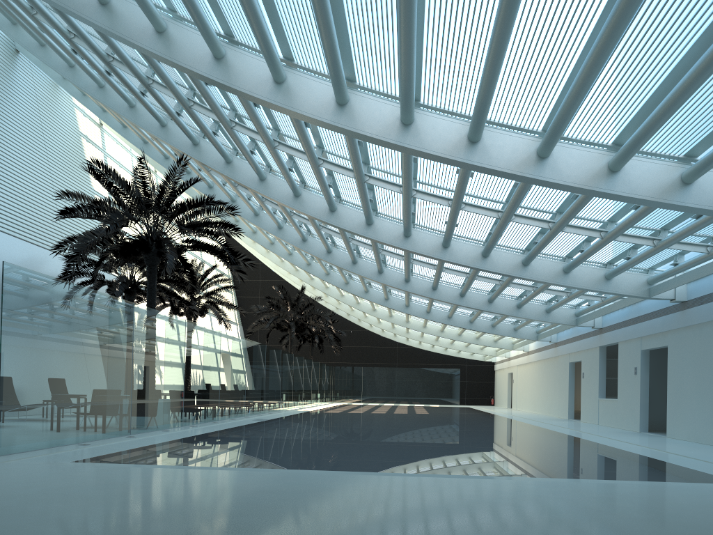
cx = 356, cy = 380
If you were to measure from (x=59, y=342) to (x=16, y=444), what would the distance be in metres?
1.82

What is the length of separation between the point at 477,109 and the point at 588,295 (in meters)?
11.1

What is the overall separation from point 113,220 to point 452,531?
12.1m

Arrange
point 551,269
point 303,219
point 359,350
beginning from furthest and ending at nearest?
point 359,350 > point 303,219 > point 551,269

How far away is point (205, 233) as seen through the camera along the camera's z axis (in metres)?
15.3

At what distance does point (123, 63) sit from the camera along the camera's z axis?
36.9 ft

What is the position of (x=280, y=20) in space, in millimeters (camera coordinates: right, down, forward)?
(-954, -4543, 7665)

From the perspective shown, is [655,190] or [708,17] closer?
[708,17]

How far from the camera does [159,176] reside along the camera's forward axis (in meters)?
34.5

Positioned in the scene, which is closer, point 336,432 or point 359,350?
point 336,432

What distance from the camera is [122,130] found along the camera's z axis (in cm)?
2152

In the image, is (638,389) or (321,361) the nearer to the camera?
(638,389)

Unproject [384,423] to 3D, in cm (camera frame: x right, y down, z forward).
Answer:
(86, 135, 1892)

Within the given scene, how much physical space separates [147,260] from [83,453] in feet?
25.7

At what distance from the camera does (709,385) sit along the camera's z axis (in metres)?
12.9

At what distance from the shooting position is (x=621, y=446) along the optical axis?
12441 millimetres

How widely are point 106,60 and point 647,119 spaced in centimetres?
1040

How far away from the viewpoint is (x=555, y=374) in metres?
26.5

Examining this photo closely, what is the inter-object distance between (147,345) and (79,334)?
2644mm

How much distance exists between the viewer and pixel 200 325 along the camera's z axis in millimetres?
16009

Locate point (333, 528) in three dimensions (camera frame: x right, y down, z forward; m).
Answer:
(-0.16, 1.08, 4.42)

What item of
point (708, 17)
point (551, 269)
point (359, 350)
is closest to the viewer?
point (708, 17)

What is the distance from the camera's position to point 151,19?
27.6 feet
